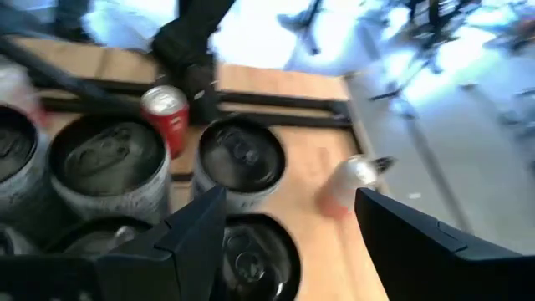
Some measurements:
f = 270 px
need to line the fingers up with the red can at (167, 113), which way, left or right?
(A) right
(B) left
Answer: (B) left
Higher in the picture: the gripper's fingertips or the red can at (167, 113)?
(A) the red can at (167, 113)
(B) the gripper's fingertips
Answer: (A) the red can at (167, 113)
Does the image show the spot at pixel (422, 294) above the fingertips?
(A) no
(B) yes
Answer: (A) no
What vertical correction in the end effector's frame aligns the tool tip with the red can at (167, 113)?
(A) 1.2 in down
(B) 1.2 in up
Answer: (A) 1.2 in down
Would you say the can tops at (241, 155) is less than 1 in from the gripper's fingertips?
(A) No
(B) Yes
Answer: (A) No
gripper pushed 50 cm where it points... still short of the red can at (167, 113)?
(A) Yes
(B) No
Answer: (B) No
